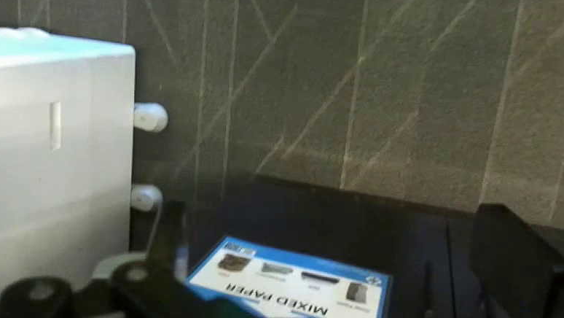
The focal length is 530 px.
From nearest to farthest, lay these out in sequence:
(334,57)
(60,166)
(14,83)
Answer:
(14,83), (60,166), (334,57)

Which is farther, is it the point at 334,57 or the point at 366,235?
the point at 334,57

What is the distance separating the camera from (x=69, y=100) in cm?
110.0

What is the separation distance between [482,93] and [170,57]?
0.749 metres

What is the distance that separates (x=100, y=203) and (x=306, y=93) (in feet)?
1.862

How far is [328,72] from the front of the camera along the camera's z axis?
1264mm

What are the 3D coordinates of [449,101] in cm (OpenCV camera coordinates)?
(36.5, -12.6, 121.2)

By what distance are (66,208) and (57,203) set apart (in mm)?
35

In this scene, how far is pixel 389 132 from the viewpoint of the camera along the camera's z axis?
1263 millimetres

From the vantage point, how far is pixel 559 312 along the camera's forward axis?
101 millimetres

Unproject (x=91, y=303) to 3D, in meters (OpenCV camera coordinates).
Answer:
(-0.040, 0.030, 0.110)

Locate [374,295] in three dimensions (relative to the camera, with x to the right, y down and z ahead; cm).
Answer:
(13.4, 20.0, 81.0)

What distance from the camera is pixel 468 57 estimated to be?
1179 mm

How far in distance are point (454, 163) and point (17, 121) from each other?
3.044ft

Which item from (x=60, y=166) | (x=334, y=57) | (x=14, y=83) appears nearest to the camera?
(x=14, y=83)

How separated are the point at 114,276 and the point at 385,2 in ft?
3.838

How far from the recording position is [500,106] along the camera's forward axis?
3.903ft

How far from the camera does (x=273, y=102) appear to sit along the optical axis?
132.0 centimetres

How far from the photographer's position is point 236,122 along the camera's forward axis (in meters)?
1.360

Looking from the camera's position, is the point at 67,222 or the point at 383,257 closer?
the point at 383,257

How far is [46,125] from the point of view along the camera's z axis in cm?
104.2

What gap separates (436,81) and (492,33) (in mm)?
144

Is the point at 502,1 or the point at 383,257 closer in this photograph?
the point at 383,257
